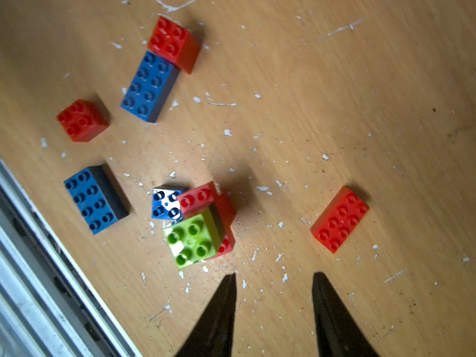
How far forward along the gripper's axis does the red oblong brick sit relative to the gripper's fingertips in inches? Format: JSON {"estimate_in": 5.0}
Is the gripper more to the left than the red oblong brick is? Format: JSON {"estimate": true}
